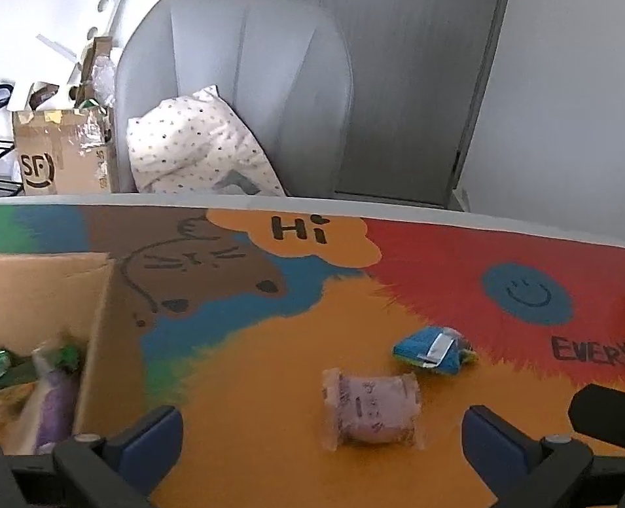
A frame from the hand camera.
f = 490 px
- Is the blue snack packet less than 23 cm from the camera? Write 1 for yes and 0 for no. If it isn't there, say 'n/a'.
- 0
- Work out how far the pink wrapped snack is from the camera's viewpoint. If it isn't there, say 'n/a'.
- About 26.1 cm
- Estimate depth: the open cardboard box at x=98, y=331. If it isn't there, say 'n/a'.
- About 18.1 cm
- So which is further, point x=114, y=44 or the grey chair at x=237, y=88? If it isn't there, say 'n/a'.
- Point x=114, y=44
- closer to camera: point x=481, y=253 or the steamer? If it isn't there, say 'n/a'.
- n/a
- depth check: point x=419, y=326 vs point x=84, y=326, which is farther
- Point x=419, y=326
